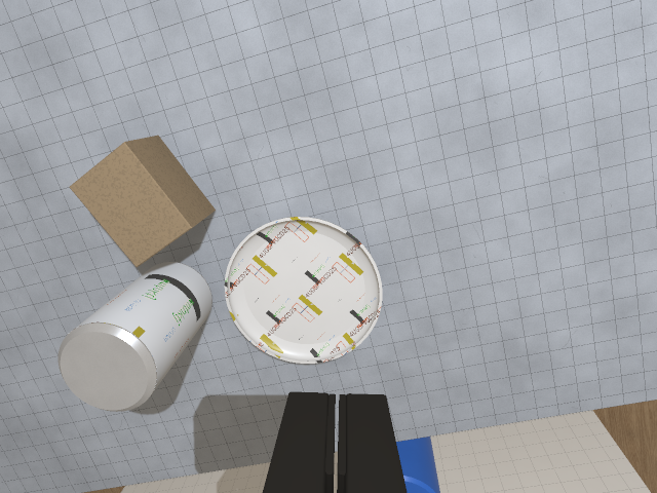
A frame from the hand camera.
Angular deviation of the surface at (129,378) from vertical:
90 deg
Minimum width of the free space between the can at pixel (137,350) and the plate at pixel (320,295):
1.5 cm
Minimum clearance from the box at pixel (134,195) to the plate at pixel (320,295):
3.3 cm
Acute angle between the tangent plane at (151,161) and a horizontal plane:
90 deg
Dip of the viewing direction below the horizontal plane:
71 deg
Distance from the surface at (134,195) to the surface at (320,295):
16.7 cm
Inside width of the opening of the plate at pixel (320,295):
12.9 cm
